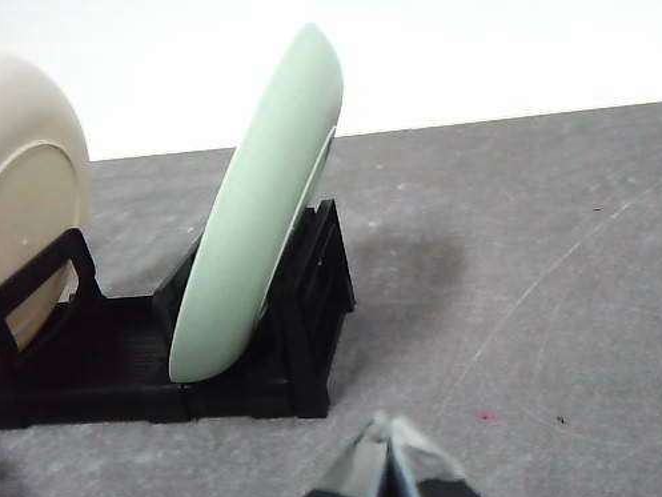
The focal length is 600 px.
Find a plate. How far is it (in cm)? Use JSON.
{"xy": [275, 169], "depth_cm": 23.8}
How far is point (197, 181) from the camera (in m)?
0.679
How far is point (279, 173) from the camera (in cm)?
24.0
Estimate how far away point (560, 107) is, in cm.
70.8
